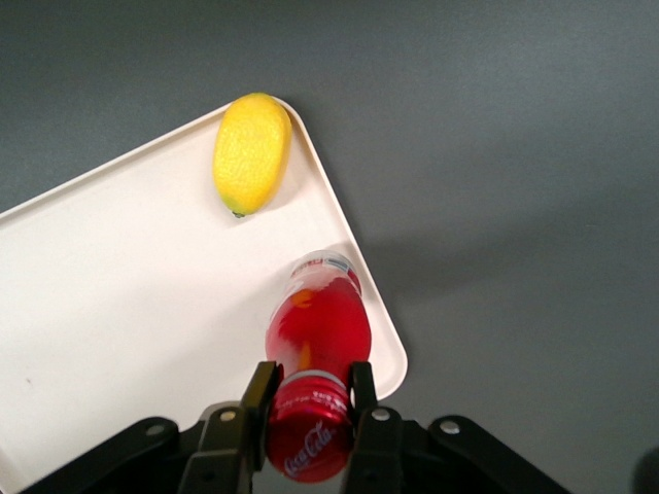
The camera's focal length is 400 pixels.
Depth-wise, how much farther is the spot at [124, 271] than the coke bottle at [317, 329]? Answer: 14.7 cm
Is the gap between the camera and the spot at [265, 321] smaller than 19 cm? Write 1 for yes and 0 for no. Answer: 0
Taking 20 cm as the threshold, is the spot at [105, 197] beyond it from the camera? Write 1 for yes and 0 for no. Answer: 1
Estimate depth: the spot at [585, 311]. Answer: 33.3 cm
